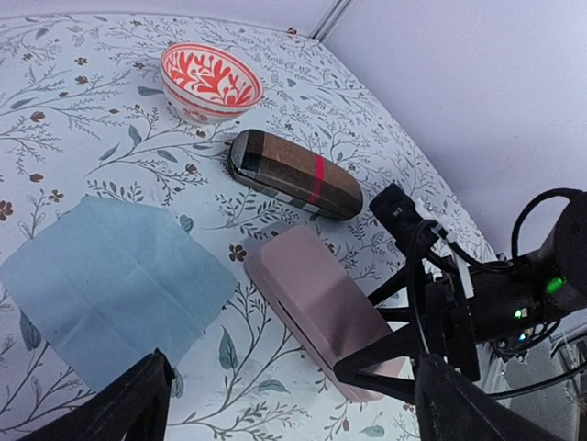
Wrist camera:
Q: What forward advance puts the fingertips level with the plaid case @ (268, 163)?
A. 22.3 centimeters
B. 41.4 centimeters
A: A. 22.3 centimeters
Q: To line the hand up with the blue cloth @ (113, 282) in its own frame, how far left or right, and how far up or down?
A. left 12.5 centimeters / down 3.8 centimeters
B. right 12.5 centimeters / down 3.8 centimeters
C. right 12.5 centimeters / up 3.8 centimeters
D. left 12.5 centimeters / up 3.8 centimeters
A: A. left 12.5 centimeters / down 3.8 centimeters
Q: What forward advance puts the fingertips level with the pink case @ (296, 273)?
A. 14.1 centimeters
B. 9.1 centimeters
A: A. 14.1 centimeters
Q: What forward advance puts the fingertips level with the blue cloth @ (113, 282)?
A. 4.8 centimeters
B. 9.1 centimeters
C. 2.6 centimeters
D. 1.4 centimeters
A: B. 9.1 centimeters
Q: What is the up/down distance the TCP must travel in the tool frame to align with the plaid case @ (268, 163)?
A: Up 0.7 centimeters.
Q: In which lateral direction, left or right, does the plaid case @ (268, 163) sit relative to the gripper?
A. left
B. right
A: A. left
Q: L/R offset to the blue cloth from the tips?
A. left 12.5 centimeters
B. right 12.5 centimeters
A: A. left 12.5 centimeters
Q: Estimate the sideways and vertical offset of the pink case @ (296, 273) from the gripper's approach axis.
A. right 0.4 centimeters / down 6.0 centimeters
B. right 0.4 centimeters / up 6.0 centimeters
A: A. right 0.4 centimeters / down 6.0 centimeters
